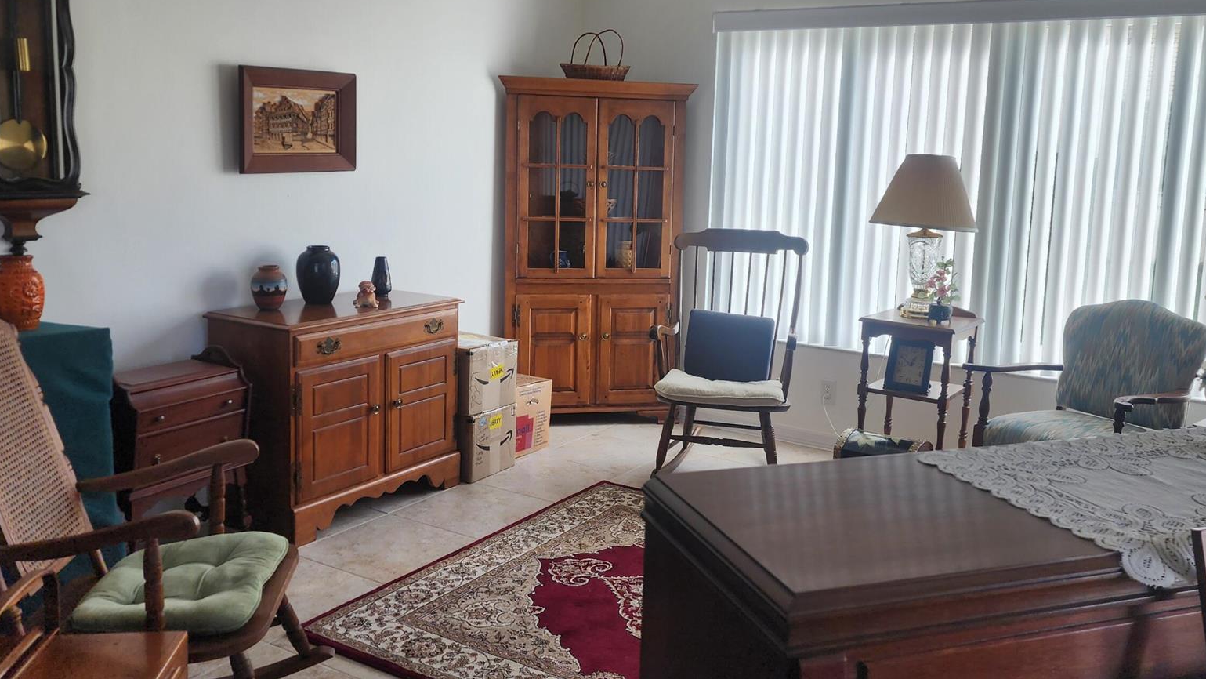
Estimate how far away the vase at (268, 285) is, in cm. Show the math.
Edges: (268, 264), (268, 311)
True span ≈ 17.0 cm
Span in pixels = 311 - 264 = 47 px
Focal length ≈ 1070 px
Depth = focal length * true span / span in pixels = 1070 * 17.0 / 47 = 387.0 cm
